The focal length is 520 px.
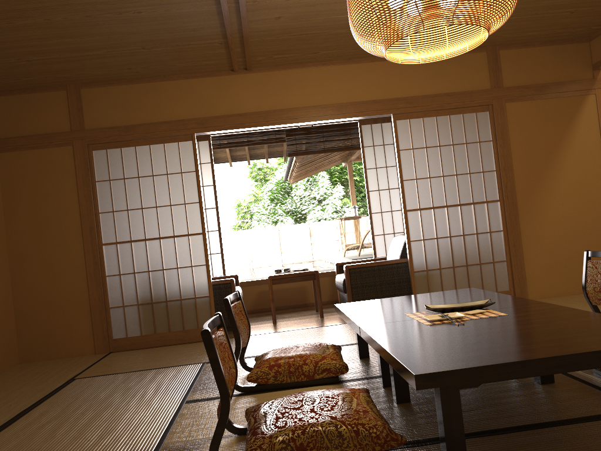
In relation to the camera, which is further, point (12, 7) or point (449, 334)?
point (12, 7)

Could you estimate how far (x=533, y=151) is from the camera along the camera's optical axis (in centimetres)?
508

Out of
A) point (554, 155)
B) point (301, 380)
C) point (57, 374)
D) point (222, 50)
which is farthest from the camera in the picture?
point (554, 155)

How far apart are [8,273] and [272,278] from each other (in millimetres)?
2466

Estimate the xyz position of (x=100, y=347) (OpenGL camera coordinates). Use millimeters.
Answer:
(-1842, -1029, -4782)

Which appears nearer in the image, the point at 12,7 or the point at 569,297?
the point at 12,7

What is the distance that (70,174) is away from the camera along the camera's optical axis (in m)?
4.80

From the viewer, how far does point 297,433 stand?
1848 mm

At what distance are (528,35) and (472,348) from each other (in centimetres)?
405

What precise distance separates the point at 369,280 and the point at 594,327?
3.32m

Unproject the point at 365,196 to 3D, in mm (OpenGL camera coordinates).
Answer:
(2480, 1509, -19898)

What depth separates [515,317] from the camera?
7.89 feet

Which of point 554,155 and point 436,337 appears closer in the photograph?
point 436,337

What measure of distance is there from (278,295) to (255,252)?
6.13 m

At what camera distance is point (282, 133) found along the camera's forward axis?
6683 mm

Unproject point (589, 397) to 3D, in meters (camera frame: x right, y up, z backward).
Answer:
(1.26, -0.70, -2.26)

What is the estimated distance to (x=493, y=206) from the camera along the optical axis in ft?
27.8

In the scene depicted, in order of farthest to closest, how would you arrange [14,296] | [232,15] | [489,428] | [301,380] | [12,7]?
1. [14,296]
2. [232,15]
3. [12,7]
4. [301,380]
5. [489,428]

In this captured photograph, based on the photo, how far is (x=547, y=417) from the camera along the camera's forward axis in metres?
2.10

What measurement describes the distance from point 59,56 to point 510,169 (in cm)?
413

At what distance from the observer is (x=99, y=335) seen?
4.78 meters

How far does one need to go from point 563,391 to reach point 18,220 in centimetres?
456

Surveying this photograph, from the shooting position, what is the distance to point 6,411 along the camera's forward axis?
10.3 feet
